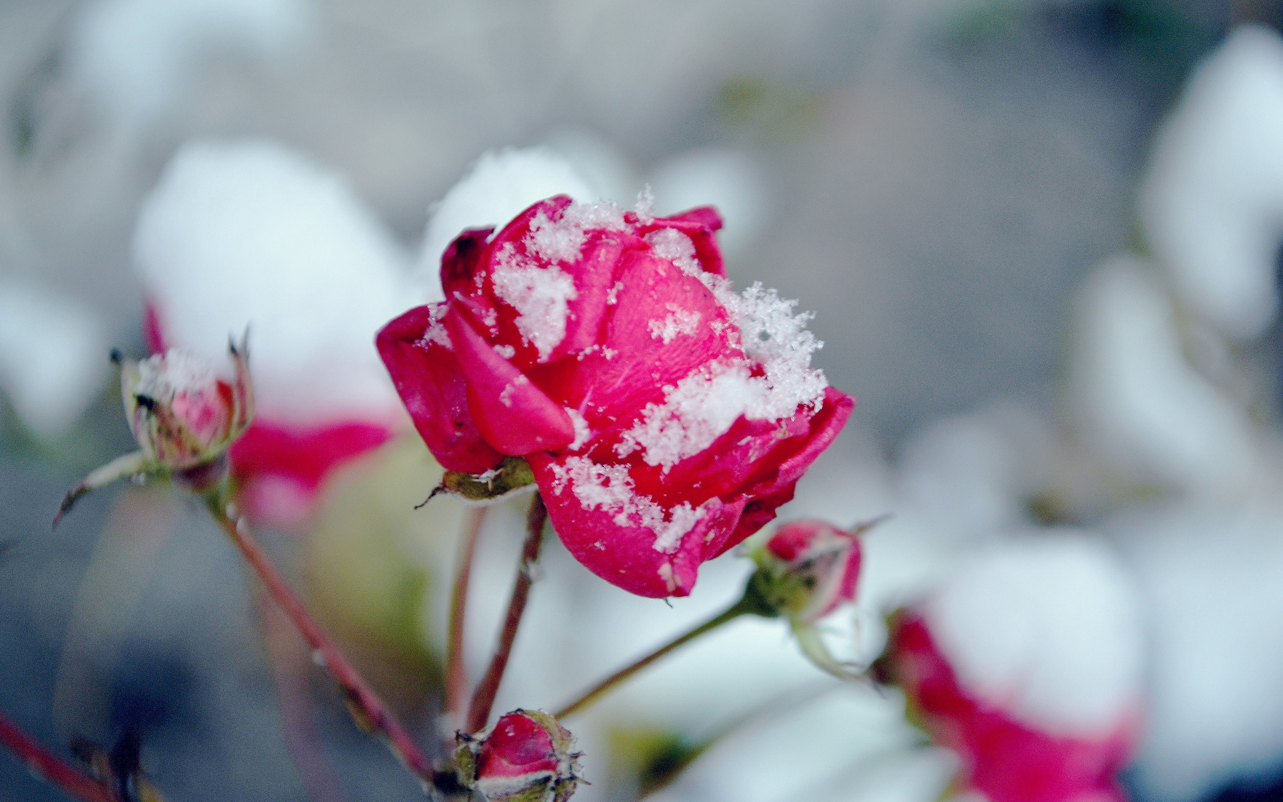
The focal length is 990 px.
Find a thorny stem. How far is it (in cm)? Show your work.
Pixel: (325, 648)
Edge pixels: (209, 497), (428, 784)
Size in pixels = √((428 − 209)² + (784 − 497)²) = 361 px
Actual size ≈ 4.2 cm
Distance = focal length × actual size / size in pixels = 990 × 4.2 / 361 = 11.5 cm
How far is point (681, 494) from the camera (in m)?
0.088
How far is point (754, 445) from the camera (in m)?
0.086
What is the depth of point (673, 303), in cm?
9.1
